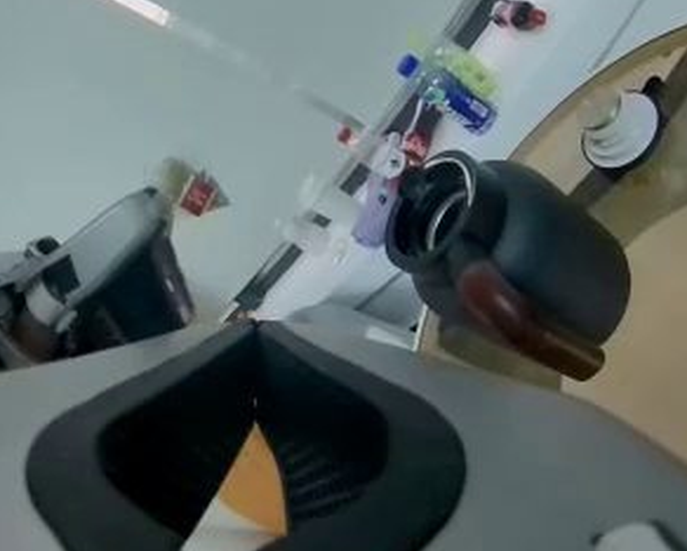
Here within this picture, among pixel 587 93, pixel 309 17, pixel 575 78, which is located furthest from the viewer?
pixel 309 17

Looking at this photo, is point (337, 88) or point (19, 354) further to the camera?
point (337, 88)

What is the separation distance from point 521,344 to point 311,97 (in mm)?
776

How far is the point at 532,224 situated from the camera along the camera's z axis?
0.23 meters

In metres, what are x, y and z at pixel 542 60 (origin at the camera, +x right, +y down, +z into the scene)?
(0.387, -0.356, 0.554)

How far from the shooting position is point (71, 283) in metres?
0.17

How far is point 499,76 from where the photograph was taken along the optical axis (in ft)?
2.11

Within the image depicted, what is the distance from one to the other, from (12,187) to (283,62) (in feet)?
3.96

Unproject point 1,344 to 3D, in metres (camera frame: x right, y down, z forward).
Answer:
(-0.202, 0.062, 0.167)

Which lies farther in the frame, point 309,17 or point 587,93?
point 309,17

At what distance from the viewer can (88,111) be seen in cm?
78.2

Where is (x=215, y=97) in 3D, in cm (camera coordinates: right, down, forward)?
(-31.8, -44.0, 77.7)

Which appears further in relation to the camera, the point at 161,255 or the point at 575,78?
the point at 575,78

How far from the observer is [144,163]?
921mm

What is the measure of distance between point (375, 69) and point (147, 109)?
24.69 inches

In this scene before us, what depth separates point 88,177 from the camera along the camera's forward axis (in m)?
0.96

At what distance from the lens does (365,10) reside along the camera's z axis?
641mm

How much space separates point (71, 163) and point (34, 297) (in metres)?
1.09

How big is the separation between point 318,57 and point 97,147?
29.24 inches

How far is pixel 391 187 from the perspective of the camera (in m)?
0.83

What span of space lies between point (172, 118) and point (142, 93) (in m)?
0.11

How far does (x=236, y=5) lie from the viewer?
611mm

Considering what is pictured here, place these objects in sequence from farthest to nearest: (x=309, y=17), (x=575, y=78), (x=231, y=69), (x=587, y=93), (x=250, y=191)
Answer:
(x=250, y=191)
(x=231, y=69)
(x=309, y=17)
(x=575, y=78)
(x=587, y=93)
